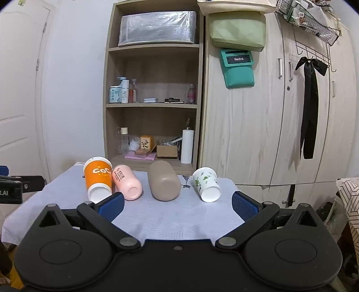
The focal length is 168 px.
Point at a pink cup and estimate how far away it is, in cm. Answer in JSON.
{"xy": [126, 183], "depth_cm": 38.3}
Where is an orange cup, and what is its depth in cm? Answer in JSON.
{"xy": [98, 178], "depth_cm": 37.1}
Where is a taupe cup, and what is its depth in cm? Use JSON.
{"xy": [165, 181], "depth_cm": 39.0}
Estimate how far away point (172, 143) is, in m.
1.003
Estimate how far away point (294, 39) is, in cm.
53.8
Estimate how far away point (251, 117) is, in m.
0.689
